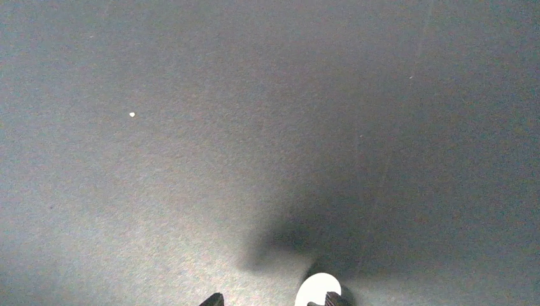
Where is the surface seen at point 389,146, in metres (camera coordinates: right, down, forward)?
(0.052, -0.003, 0.116)

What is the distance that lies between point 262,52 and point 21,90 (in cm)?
13.5

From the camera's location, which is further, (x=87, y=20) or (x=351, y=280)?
(x=87, y=20)

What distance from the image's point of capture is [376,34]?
118 mm

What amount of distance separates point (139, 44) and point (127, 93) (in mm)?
25

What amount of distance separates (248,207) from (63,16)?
142mm

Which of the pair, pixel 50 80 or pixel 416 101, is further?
pixel 50 80

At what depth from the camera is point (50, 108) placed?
0.481 feet

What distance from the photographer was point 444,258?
0.11 m

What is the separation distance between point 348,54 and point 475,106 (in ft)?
0.18

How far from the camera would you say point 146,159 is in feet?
0.45

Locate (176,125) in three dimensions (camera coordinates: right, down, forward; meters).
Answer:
(-0.044, -0.013, 0.133)

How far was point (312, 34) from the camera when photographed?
12.3 cm

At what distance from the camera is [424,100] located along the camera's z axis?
4.48 inches

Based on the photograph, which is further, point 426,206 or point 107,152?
point 107,152

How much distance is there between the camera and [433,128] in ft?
0.37

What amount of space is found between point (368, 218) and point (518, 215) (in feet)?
0.18

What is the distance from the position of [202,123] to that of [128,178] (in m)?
0.05

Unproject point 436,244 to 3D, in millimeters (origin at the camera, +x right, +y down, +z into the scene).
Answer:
(69, 37, 112)

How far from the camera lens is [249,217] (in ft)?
0.41

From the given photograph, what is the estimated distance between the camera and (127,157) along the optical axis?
0.14 metres
